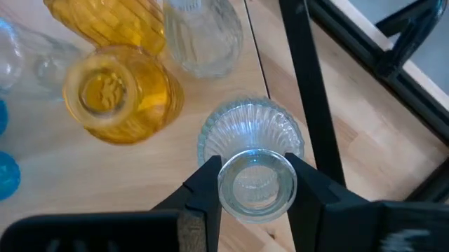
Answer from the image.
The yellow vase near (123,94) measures 6.3cm across.
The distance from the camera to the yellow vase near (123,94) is 13.7cm.
